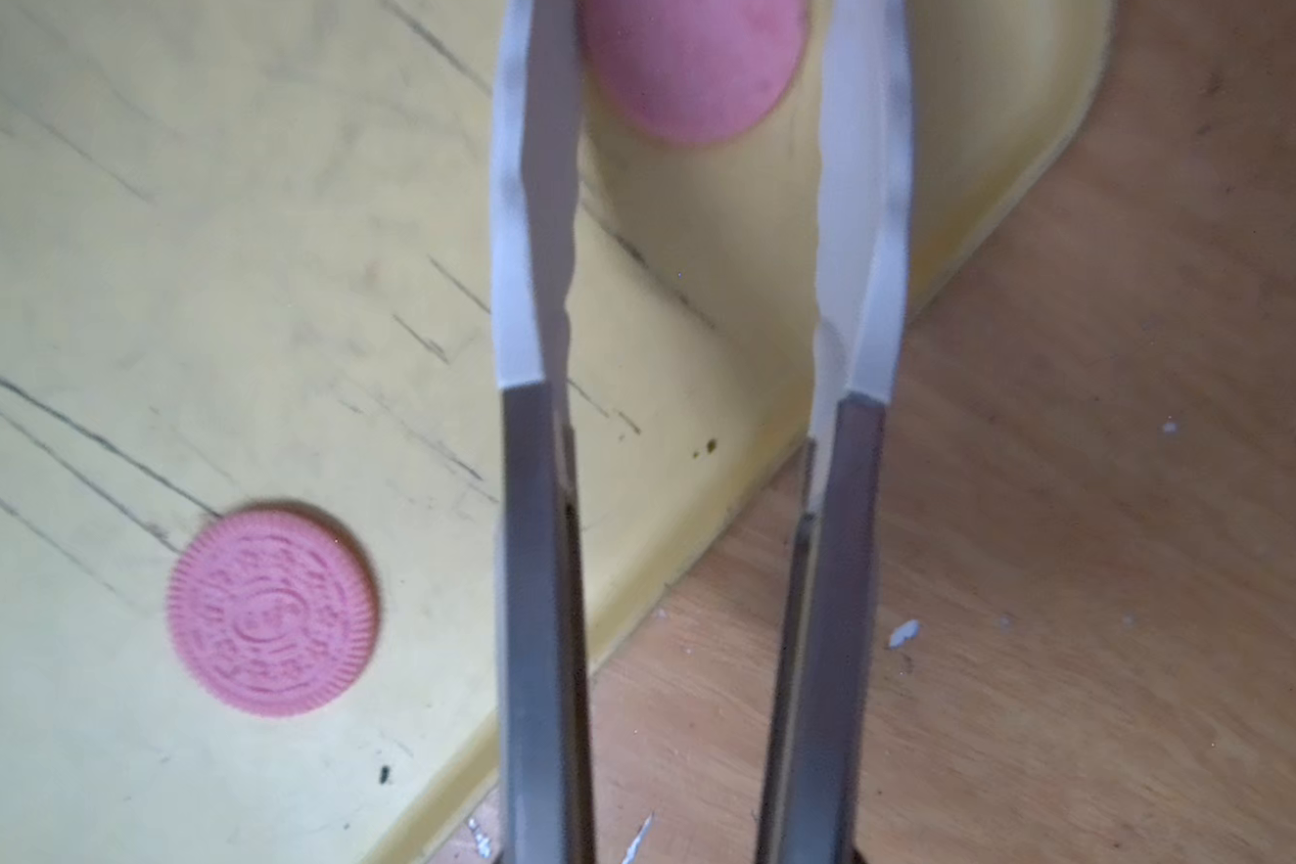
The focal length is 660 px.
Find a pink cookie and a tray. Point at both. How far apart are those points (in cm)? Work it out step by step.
Pink cookie: pixel (272, 613), depth ≈ 14.0 cm
Tray: pixel (13, 219), depth ≈ 12.9 cm
Difference in the image plane ≈ 8.6 cm
Depth difference = 14.0 − 12.9 = 1.1 cm
Straight-line distance = √(difference in the image plane² + depth difference²) = √(8.6² + 1.1²) = 8.7 cm
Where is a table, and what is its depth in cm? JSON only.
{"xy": [1235, 525], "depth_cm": 15.0}
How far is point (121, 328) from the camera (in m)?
0.132
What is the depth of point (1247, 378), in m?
0.146
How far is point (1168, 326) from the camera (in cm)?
14.3
